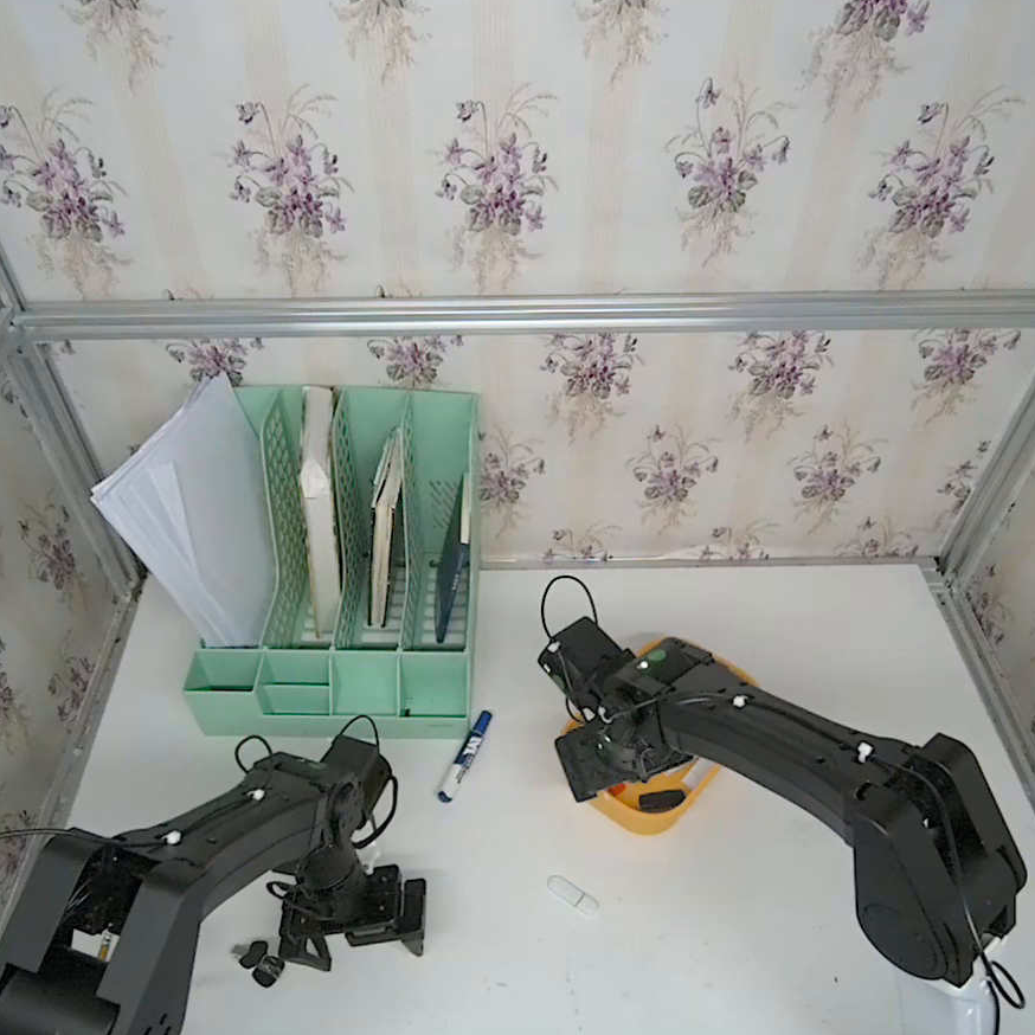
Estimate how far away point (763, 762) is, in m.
0.59
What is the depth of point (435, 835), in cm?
98.9
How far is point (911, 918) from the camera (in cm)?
51.3
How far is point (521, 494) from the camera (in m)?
1.19
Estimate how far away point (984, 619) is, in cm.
123.0
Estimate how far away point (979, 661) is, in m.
1.18
